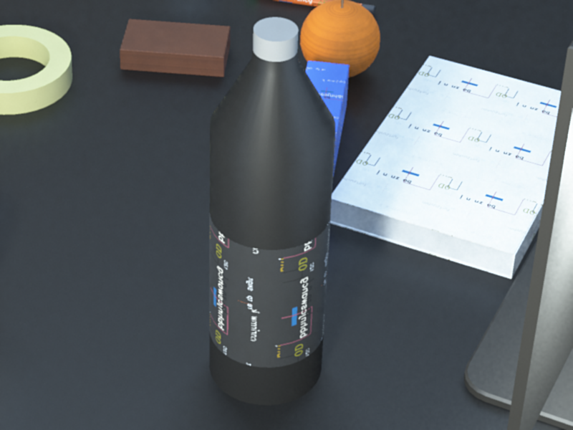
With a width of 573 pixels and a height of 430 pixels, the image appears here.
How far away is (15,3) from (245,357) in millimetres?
612

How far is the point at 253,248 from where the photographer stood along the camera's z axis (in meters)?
1.206

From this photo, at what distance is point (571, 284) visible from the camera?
1.113 metres

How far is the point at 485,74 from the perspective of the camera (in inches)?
63.51

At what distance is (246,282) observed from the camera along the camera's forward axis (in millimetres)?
1228

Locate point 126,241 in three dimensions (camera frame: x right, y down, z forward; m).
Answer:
(-0.136, 0.023, 1.448)

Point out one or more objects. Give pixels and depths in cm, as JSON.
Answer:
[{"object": "bottle", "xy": [269, 224], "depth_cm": 119.1}]

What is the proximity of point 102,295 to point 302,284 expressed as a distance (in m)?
0.228

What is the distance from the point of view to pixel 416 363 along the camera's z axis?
4.407ft

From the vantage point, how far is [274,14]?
173.4cm

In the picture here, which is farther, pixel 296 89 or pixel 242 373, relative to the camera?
pixel 242 373

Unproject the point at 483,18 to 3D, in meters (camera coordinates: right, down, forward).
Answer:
(0.201, -0.201, 1.740)

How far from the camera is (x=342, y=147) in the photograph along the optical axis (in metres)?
1.562

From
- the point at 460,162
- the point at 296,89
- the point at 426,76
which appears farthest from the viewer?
the point at 426,76

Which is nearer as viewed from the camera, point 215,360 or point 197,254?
point 215,360

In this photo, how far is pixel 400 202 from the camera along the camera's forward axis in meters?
1.458

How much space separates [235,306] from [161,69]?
454mm

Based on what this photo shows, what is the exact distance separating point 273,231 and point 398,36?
562mm
